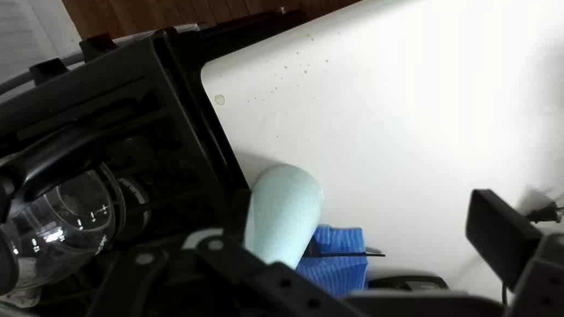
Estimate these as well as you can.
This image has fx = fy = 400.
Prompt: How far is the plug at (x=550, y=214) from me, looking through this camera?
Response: approximately 420 mm

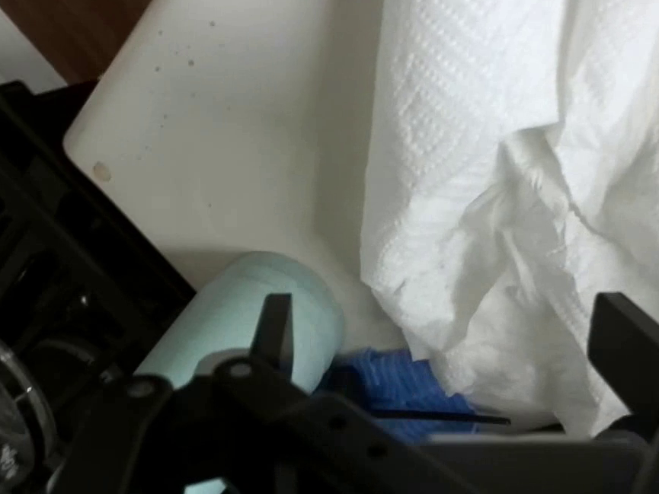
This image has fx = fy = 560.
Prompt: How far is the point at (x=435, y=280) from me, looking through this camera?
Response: approximately 305 mm

